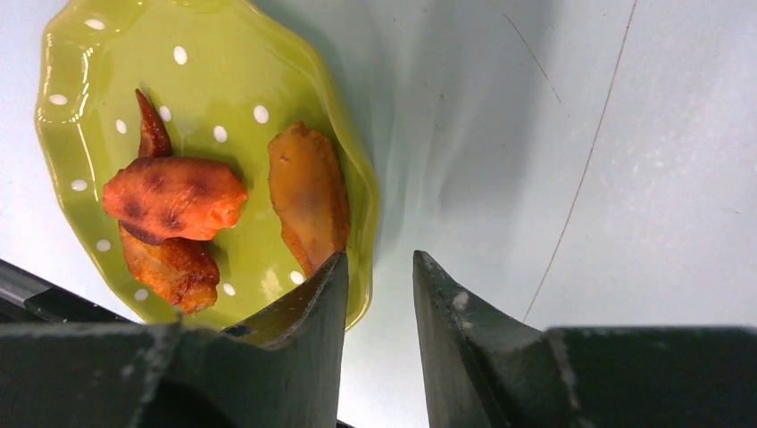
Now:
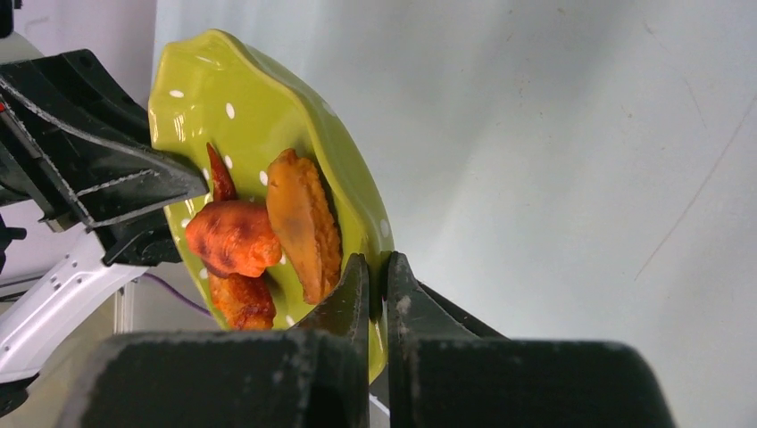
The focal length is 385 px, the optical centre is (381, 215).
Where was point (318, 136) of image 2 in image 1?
moved
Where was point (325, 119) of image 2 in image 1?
moved
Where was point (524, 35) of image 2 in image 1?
out of view
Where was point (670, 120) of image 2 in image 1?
[505, 100]
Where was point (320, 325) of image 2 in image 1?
on the gripper
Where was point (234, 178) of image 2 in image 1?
moved
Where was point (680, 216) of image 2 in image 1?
[555, 255]
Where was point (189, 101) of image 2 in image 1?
moved
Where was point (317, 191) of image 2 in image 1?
moved
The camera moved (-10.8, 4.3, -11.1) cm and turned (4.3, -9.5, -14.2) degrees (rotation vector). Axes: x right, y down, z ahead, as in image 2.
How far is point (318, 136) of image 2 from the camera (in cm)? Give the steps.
Same point in image 1: it moved, so can't triangulate
Estimated depth ~ 12.5 cm
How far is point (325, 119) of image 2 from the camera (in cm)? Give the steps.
Same point in image 1: it moved, so can't triangulate
Estimated depth ~ 12.9 cm
